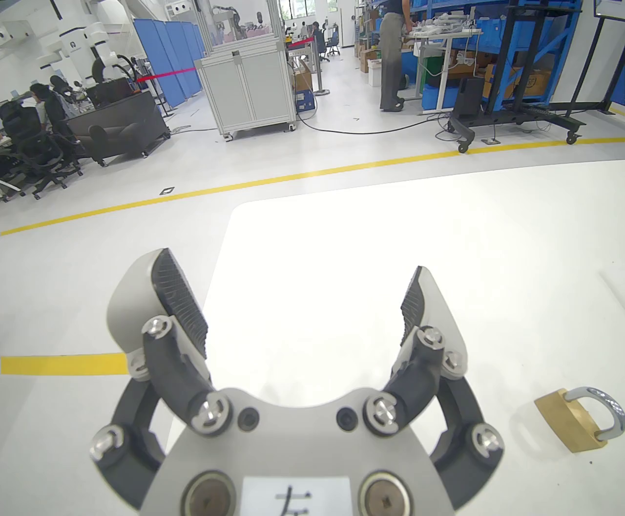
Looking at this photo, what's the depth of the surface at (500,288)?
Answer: Estimated at 26.0 cm.
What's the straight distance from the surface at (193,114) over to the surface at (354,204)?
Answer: Straight line: 535.9 cm.
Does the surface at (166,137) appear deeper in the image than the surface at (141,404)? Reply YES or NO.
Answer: YES
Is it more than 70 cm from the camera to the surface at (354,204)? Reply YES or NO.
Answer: NO
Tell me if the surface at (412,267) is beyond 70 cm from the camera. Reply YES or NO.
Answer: NO
